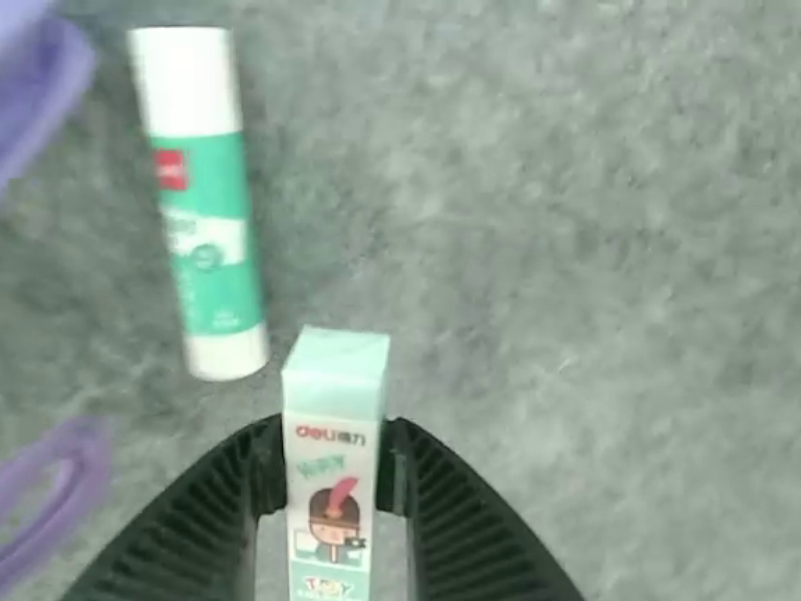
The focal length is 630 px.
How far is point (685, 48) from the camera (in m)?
0.14
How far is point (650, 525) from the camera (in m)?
0.20
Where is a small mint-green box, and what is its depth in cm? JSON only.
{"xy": [332, 523], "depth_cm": 13.1}
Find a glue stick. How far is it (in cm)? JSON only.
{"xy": [203, 251], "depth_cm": 14.8}
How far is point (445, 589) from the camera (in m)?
0.09
